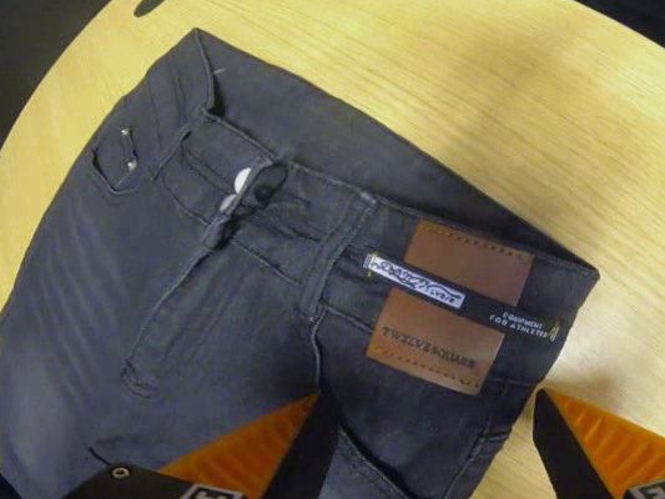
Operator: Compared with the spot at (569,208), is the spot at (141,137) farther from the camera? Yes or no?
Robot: Yes.
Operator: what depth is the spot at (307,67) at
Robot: Approximately 21.6 cm.
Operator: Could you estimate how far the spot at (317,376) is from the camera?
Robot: Approximately 16.0 cm.
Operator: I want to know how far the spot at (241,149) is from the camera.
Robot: Approximately 19.8 cm.
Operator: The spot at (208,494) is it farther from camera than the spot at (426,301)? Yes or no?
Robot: No.
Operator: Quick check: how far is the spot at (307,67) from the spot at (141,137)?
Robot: Approximately 12.4 cm.
